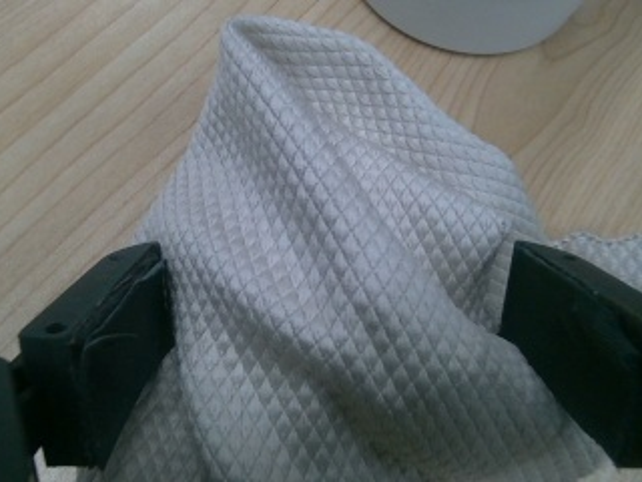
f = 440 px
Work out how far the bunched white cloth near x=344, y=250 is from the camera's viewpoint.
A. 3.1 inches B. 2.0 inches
A.

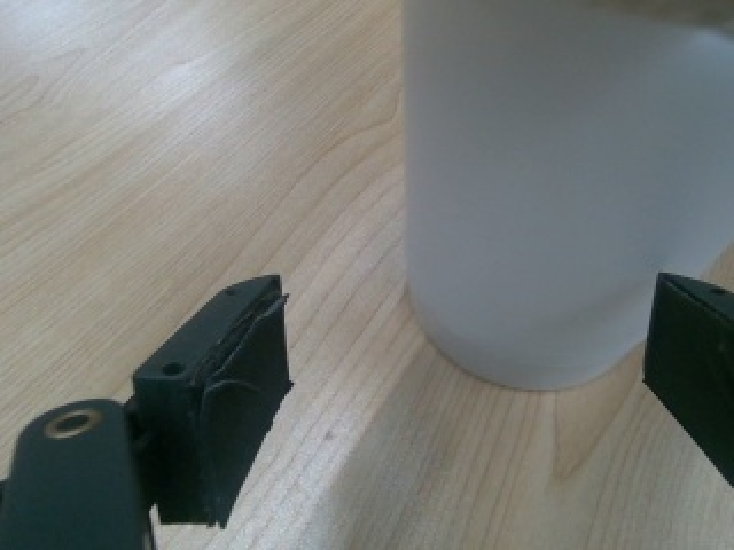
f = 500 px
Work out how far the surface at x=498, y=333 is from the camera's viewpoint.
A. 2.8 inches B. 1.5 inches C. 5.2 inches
C.

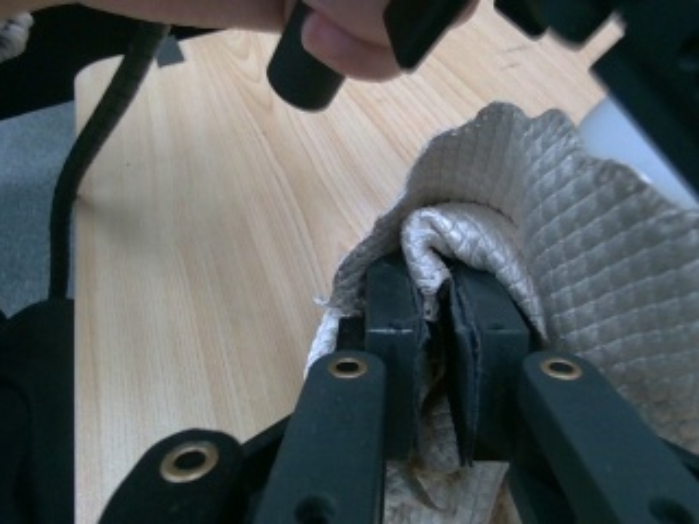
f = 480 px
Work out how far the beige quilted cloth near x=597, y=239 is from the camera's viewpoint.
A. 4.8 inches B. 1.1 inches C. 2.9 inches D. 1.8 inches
C.

